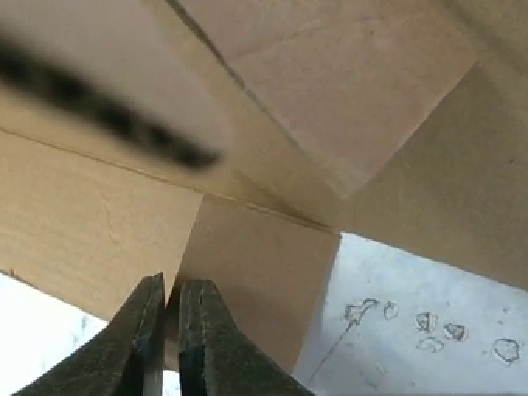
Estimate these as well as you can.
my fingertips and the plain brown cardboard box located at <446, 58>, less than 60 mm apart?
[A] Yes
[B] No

B

